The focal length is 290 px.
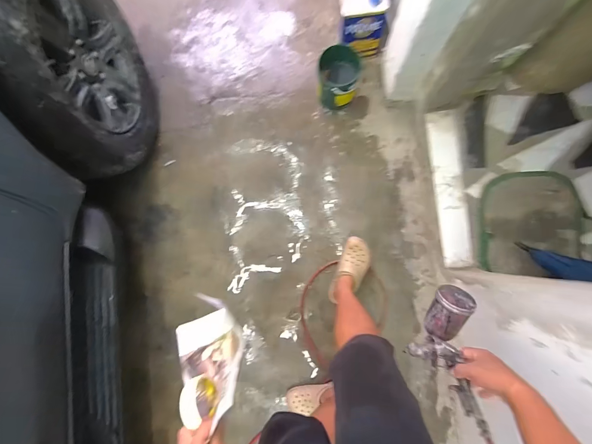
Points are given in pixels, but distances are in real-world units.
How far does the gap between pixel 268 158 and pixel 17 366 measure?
3.600ft

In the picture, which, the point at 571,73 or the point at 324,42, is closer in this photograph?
the point at 571,73

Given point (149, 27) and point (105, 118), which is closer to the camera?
point (105, 118)

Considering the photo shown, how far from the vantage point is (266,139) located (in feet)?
4.536

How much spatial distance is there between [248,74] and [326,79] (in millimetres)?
433

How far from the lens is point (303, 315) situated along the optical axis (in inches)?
50.91

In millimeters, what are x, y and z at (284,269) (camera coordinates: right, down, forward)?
(-54, 224, 1391)

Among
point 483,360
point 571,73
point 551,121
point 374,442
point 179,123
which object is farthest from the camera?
point 179,123

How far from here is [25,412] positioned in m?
0.748

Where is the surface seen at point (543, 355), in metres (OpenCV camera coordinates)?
(0.527, 0.285, 0.626)

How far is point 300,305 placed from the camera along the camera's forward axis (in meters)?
1.320

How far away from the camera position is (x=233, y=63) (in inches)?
56.18

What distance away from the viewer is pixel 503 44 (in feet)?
2.623

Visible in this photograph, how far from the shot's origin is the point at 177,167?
1355 mm

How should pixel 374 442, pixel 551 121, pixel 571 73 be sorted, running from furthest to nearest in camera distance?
pixel 551 121, pixel 571 73, pixel 374 442

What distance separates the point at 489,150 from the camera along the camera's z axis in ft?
3.719

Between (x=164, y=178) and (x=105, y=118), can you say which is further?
(x=164, y=178)

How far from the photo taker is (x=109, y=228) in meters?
1.030

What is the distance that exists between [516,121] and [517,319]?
0.825 m

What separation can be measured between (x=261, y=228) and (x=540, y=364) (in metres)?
1.051

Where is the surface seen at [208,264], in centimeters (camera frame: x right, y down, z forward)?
(-40.4, 19.5, 135.4)

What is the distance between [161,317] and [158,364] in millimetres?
211

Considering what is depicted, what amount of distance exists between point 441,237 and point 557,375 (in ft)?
1.986
